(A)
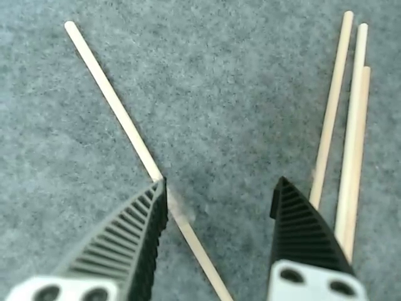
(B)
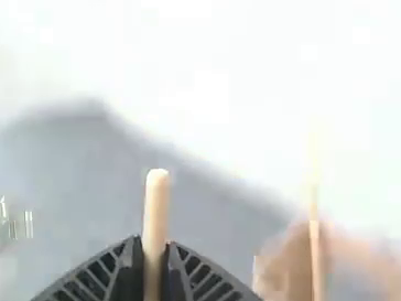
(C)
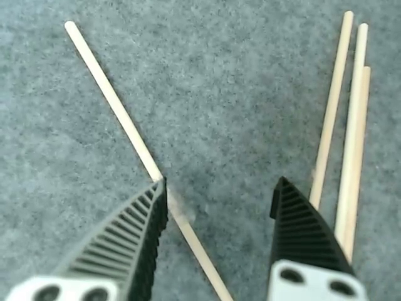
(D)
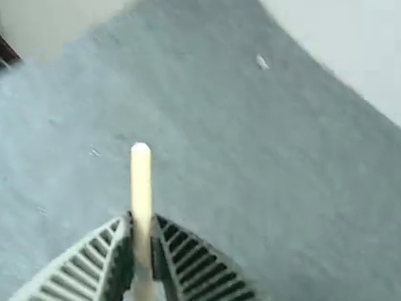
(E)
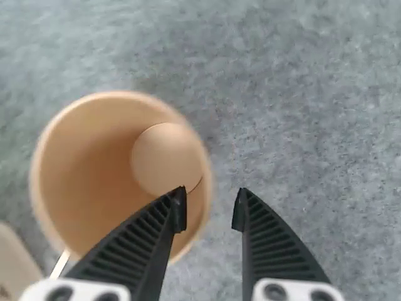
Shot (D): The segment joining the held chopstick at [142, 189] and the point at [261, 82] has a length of 30 cm.
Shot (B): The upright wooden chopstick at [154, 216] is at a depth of 12 cm.
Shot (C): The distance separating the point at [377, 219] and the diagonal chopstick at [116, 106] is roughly 17 cm.
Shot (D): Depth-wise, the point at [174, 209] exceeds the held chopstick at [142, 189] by 21 cm.
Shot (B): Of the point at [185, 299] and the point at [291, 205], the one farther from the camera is the point at [291, 205].
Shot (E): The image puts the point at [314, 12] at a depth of 19 cm.
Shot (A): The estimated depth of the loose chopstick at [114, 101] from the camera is 15 cm.
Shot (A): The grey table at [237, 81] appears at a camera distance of 16 cm.
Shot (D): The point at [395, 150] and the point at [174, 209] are 22 cm apart.
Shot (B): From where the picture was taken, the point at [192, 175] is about 56 cm away.
